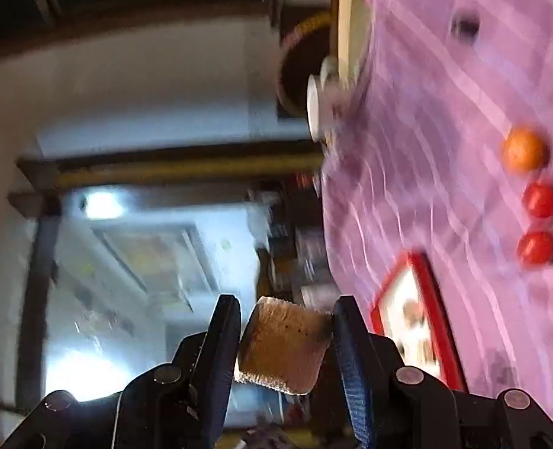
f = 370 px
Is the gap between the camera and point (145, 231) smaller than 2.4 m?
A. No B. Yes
A. No
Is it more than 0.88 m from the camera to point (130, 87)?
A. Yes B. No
A. Yes
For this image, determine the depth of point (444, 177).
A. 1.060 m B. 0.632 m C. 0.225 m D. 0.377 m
D. 0.377 m
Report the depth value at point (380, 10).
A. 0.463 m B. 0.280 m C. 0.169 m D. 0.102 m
A. 0.463 m
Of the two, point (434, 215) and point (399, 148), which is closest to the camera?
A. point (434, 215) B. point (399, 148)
A. point (434, 215)
